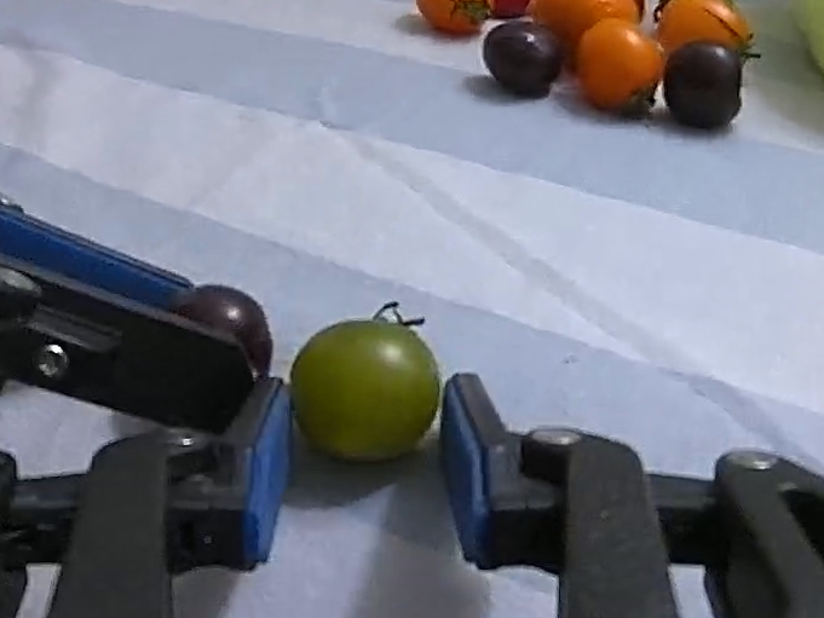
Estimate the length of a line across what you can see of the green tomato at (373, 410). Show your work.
Actual span: about 2.5 cm
Opposite edges: (341, 321), (392, 460)
Apparent span = sqrt((392 - 341)^2 + (460 - 321)^2) = 148 px
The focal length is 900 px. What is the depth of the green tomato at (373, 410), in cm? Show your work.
Depth = focal length * actual span / apparent span = 900 * 2.5 / 148 = 15.2 cm
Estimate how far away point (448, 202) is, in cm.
23.7
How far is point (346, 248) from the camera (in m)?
0.22
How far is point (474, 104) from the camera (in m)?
0.29
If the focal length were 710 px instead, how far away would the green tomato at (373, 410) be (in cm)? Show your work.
Depth = focal length * actual span / apparent span = 710 * 2.5 / 148 = 12.0 cm
